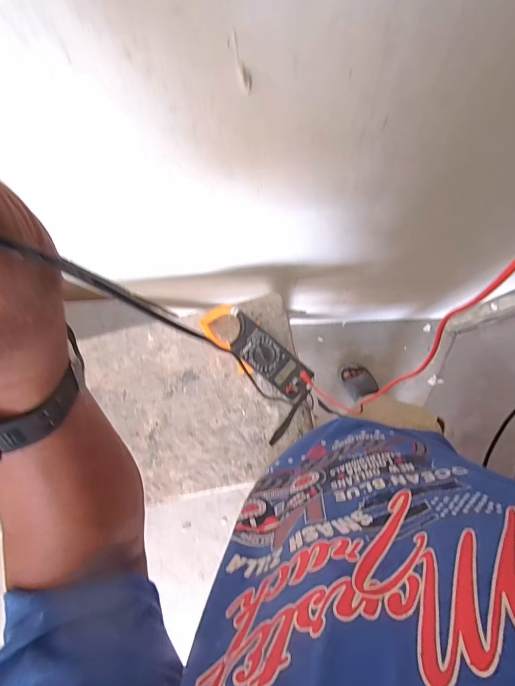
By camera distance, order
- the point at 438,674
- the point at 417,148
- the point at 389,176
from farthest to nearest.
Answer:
the point at 389,176
the point at 417,148
the point at 438,674

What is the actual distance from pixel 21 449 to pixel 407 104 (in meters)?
0.36

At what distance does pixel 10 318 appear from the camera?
101mm

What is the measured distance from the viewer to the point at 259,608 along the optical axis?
0.25 metres

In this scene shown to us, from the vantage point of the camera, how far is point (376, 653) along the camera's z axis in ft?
0.61

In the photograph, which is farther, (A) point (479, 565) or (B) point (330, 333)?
(B) point (330, 333)

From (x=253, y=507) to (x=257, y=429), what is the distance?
30.0cm

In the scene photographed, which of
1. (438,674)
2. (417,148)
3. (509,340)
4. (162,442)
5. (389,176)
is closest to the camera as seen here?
(438,674)

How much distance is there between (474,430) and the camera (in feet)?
3.33

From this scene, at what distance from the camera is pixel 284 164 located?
39.0 centimetres

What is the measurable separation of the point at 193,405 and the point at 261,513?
362 mm

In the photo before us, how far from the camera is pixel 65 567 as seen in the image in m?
0.23

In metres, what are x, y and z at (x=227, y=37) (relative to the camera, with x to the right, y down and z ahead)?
(-0.020, -0.197, 0.243)

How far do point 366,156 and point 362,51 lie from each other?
128 millimetres

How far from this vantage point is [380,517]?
30.6cm

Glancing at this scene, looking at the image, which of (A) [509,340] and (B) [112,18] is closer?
(B) [112,18]

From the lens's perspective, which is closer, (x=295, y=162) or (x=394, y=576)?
(x=394, y=576)

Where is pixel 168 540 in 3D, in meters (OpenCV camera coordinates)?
(-0.363, 0.802, 1.488)

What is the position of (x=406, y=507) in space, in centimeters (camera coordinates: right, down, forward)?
(12.5, 13.8, 30.8)

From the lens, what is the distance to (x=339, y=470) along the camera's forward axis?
390mm

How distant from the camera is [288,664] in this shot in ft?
0.64

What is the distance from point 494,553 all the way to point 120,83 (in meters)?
0.41

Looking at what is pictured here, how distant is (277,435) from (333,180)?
448mm
